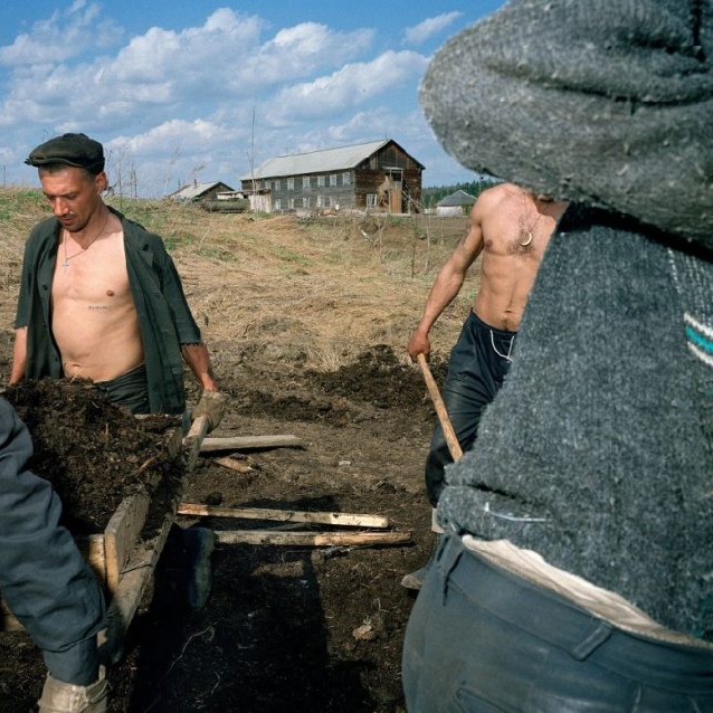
<question>Would the man wearing flat cap at pixel [111, 311] be farther from the viewpoint than the surface at [608, 9]?</question>
<answer>yes</answer>
<question>Am I right that the wooden plank at pixel [281, 514] is closer to the camera than the surface at [647, 205], or not?</question>
<answer>no</answer>
<question>what's the gap in depth from the dark work trousers at pixel [467, 392] to the surface at [302, 481]
Use metres.</question>
<answer>1.09 metres</answer>
<question>What depth does the camera see the muddy boot at pixel [198, 564] at (metres)?</question>
<answer>3.89 metres</answer>
<question>What's the distance to the surface at [160, 267] from the camera position (metres)?</question>
<answer>4.18 metres</answer>
<question>In three-dimensional space, how far apart are the muddy boot at pixel [198, 564] and the dark work trousers at pixel [467, 392] (metres)?</question>
<answer>1.18 metres</answer>
